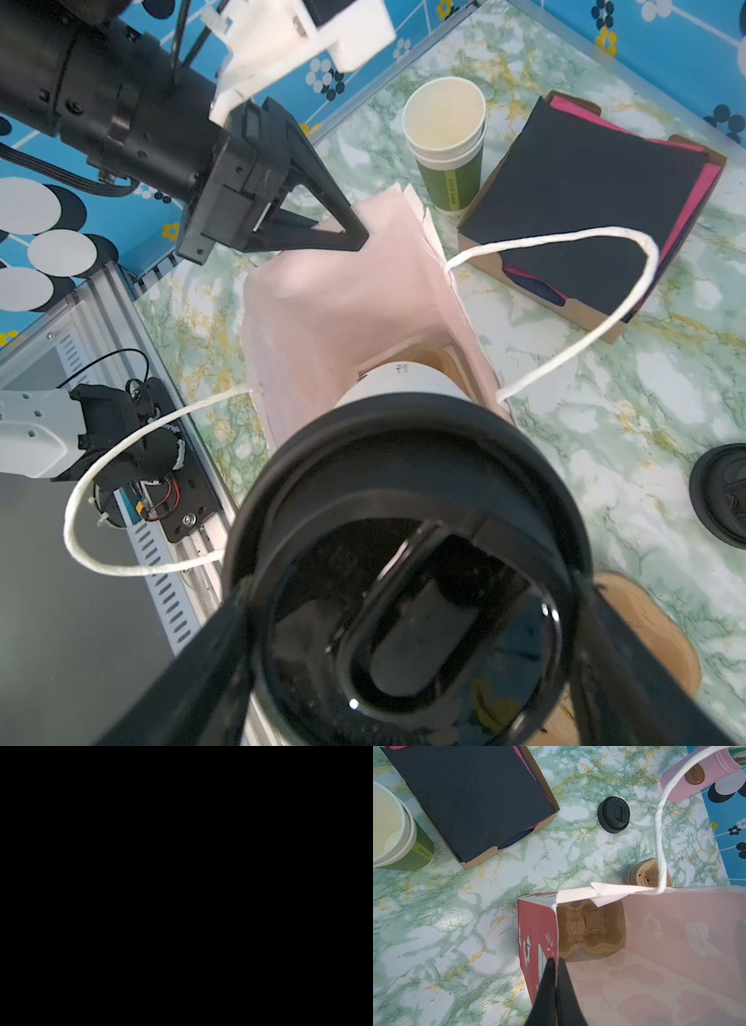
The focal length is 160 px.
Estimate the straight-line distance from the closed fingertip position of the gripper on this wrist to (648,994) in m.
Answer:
0.190

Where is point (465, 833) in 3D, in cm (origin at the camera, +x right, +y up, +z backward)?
(-15.6, 8.2, -24.9)

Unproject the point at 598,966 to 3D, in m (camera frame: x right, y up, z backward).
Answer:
(0.069, -0.135, -0.296)

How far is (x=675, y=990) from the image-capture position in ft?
0.713

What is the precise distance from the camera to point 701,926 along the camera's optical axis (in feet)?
0.710

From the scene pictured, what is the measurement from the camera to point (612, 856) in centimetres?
42.2

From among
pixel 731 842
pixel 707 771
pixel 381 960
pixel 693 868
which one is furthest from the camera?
pixel 731 842

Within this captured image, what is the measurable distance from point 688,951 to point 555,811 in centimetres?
31.0

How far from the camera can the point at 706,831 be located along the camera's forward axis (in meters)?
0.594

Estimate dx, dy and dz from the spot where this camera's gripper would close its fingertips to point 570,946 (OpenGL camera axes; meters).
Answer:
(0.026, -0.069, -0.234)

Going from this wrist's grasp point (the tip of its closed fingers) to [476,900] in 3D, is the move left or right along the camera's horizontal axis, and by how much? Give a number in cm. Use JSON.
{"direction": "left", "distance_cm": 15.4}

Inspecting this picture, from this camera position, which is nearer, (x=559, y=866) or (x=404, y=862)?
(x=404, y=862)

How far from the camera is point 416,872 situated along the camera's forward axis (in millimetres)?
260

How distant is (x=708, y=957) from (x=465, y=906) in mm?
374

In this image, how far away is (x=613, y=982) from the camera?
0.814ft

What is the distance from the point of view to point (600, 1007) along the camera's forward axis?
0.205m

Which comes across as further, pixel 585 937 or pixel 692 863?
pixel 692 863

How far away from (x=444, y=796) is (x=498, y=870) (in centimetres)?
14.3

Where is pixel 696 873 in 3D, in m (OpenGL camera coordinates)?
(0.460, 0.040, -0.549)

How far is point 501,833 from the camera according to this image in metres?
0.270

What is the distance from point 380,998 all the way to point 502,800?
35.4 cm

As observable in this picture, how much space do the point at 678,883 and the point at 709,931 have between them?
1.174 feet

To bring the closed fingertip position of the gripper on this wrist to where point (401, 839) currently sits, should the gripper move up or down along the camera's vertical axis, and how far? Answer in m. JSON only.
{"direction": "up", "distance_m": 0.093}

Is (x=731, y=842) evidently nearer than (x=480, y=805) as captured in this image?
No

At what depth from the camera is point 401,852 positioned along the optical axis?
17.3 centimetres

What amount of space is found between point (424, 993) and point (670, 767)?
875mm

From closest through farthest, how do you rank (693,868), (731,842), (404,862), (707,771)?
(404,862), (707,771), (693,868), (731,842)
